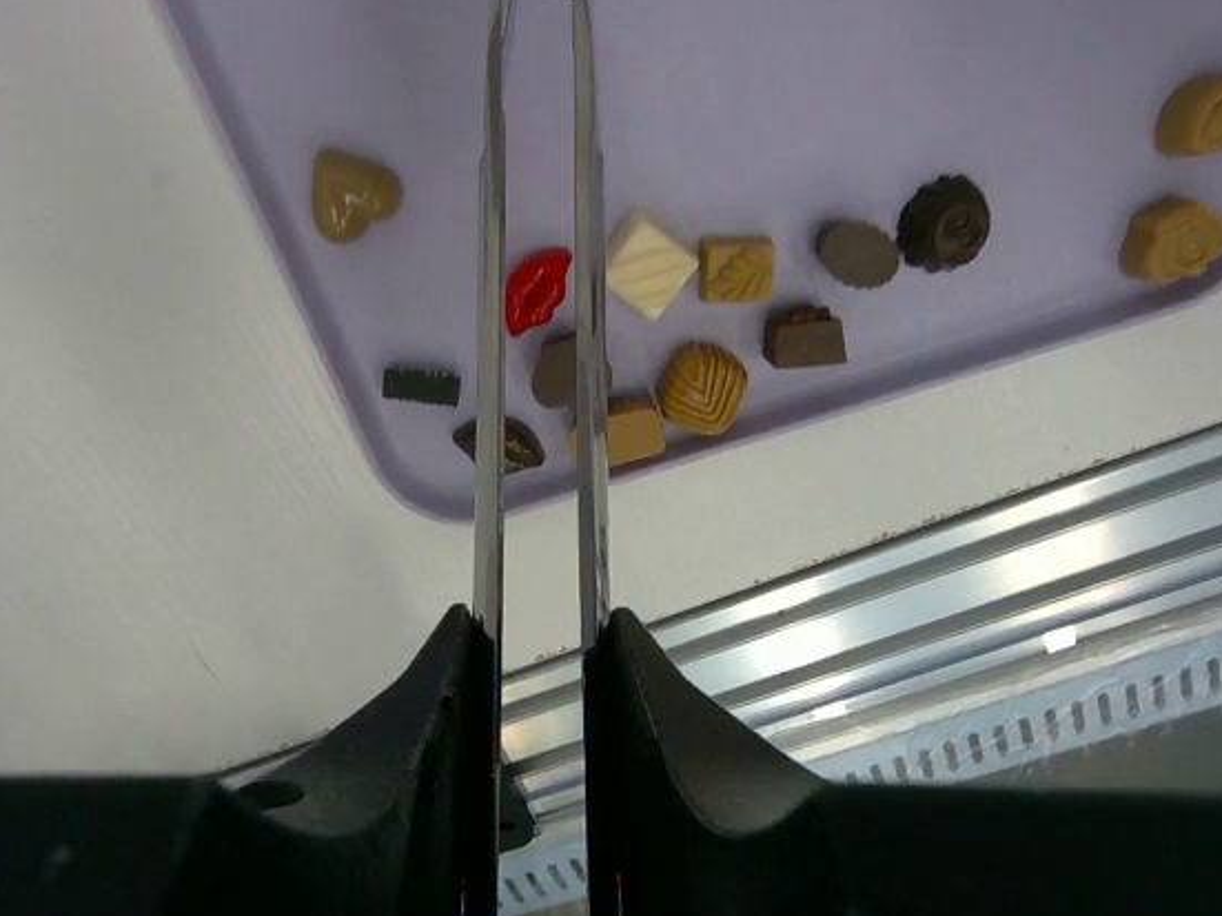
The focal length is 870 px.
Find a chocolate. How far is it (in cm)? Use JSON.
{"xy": [945, 222], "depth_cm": 26.6}
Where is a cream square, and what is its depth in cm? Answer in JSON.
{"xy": [650, 265], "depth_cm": 27.3}
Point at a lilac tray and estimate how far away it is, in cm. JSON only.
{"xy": [772, 112], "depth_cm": 26.7}
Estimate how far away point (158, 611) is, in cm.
35.0
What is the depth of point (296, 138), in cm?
27.0
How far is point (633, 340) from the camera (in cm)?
29.6
